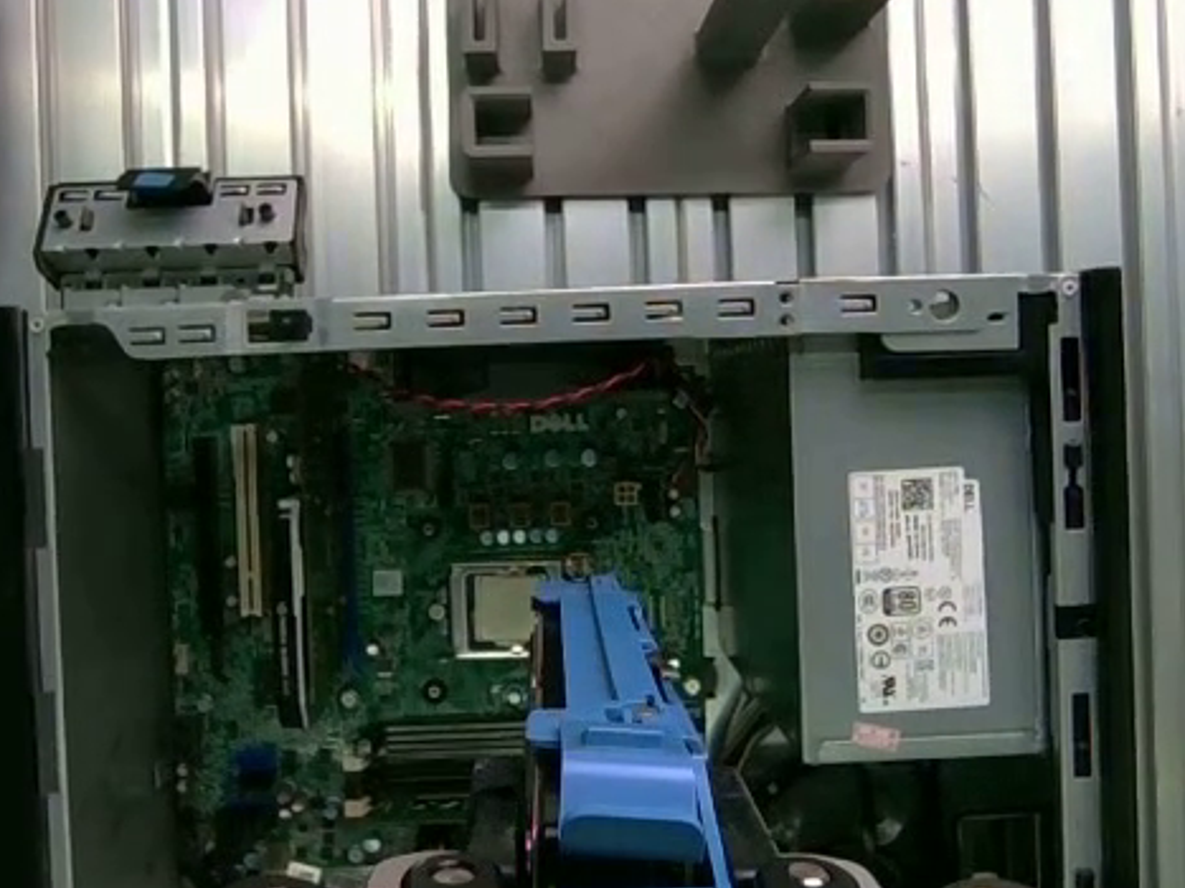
Side to side, the width of the white sticker located at (914, 518) is about 42 mm.
The estimated length of the white sticker located at (914, 518) is 77 mm.
In this image, the depth of the white sticker located at (914, 518) is roughly 320 mm.
